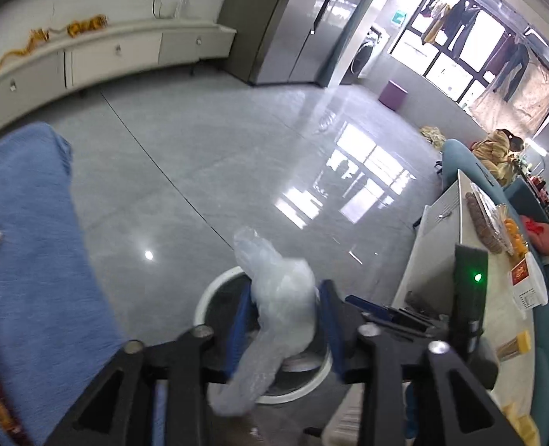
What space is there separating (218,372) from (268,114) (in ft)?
4.809

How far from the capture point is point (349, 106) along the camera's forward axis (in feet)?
6.627

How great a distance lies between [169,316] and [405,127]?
300.9 centimetres

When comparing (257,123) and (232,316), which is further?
(257,123)

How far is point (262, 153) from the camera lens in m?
1.088

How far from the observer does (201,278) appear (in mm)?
655

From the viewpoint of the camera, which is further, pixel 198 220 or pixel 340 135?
pixel 340 135

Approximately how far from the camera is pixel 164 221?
0.717m

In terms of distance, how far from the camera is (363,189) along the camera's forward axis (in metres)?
1.221

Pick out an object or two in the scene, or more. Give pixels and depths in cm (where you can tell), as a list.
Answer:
- white counter (500, 309)
- white-rimmed trash bin (211, 299): 37.8 cm
- blue rug (28, 256)
- crumpled clear plastic bag (279, 291)

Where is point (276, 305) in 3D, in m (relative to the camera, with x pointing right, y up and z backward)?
(0.001, -0.039, -0.108)

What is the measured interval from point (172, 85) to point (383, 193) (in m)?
1.463

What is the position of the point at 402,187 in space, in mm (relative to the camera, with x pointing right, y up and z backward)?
(856, 240, -1424)

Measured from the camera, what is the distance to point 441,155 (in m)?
2.430

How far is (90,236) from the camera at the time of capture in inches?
23.05

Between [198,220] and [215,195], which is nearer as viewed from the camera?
[198,220]

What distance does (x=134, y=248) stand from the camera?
2.055 ft

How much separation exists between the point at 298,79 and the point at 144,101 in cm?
131.2
